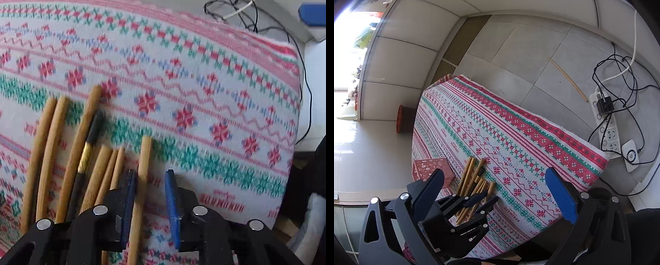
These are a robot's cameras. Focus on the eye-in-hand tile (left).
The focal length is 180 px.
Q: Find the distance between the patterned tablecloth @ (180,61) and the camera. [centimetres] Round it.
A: 13 cm.
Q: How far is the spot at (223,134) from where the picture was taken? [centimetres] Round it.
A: 13 cm.
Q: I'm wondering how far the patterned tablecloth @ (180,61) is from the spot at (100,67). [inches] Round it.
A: 2 in.
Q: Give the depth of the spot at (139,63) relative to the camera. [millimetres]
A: 126 mm.
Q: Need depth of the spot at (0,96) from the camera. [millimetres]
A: 109 mm.
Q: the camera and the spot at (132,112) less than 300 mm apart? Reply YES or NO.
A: YES.
